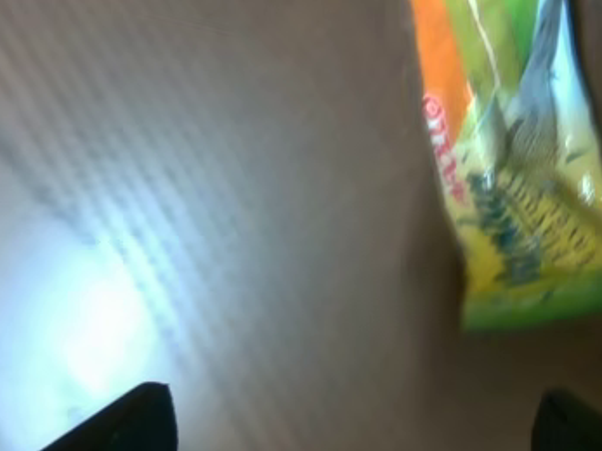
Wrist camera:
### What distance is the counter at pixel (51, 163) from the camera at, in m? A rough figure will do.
0.20 m

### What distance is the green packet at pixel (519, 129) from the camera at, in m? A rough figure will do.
0.16 m

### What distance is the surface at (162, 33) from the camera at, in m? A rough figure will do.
0.19 m

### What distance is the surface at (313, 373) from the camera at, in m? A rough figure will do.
0.20 m

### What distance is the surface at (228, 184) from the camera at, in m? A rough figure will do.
0.19 m

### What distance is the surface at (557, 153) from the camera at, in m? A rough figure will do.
0.17 m

